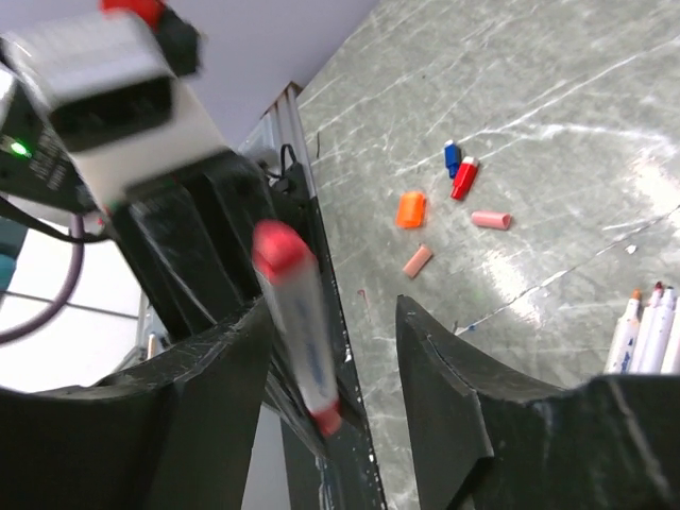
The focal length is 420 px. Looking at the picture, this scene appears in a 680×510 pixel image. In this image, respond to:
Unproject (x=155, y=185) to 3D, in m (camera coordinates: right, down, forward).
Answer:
(-0.077, -0.027, 0.166)

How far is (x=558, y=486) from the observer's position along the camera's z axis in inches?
1.62

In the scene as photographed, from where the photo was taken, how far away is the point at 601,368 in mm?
263

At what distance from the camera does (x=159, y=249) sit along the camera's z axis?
160mm

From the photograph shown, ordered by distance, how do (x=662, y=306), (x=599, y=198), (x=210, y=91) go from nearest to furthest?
(x=662, y=306) < (x=599, y=198) < (x=210, y=91)

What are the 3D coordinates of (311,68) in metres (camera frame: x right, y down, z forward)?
(-0.061, -0.312, 0.706)

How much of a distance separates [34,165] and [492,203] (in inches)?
12.58

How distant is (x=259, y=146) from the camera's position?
0.745 meters

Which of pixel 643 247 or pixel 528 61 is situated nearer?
pixel 643 247

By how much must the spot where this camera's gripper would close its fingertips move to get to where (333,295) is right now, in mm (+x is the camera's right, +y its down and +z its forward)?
(-11, 30, 322)

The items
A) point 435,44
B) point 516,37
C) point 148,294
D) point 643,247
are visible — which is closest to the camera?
point 148,294

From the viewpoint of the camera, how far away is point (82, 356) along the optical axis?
2.091 meters

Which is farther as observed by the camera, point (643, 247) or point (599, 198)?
point (599, 198)

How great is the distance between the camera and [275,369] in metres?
0.168

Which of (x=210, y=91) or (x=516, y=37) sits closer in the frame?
(x=516, y=37)

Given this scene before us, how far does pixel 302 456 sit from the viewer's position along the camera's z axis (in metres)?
0.421

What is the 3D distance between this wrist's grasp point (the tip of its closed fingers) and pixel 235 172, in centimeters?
6.9

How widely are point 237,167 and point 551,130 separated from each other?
0.279 metres

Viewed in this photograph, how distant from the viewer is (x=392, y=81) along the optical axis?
52.1cm

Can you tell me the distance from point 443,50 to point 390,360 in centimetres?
34.5

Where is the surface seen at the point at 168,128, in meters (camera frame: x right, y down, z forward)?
(-0.073, -0.051, 0.169)

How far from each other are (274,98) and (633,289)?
2.106 ft

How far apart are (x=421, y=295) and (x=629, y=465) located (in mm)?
357

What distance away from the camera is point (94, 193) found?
163 millimetres

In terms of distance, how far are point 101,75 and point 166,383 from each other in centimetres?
10.6

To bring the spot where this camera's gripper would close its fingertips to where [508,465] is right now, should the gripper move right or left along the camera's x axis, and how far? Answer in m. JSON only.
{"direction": "right", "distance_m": 0.026}

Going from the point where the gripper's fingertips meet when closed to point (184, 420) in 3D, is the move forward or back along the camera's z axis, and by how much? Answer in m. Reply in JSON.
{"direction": "back", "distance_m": 0.077}
